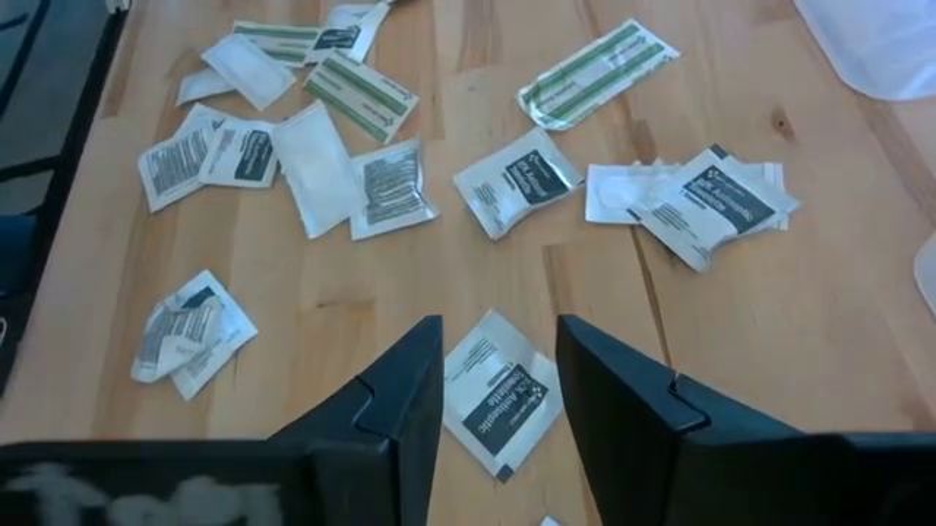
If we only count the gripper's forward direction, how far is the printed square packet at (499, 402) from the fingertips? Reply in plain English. The fingertips would draw even with the printed square packet at (499, 402) after a forward move of 0.080 metres.
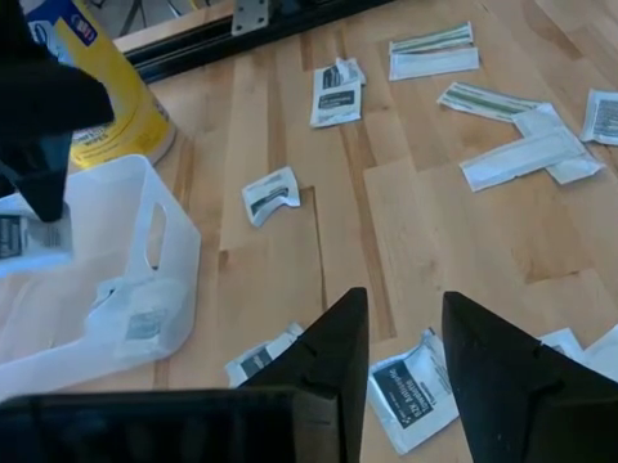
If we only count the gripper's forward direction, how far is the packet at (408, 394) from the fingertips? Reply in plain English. The fingertips would draw even with the packet at (408, 394) after a forward move of 0.101 metres.
